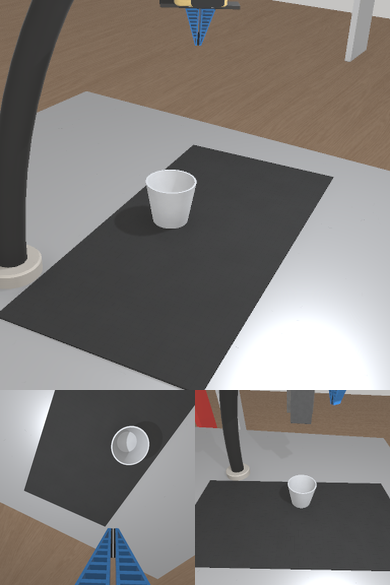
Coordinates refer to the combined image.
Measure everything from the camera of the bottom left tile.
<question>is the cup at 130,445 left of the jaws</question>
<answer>no</answer>
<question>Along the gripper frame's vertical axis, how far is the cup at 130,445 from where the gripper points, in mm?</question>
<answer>up by 44 millimetres</answer>
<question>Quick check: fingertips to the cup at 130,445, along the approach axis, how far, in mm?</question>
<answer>296 millimetres</answer>
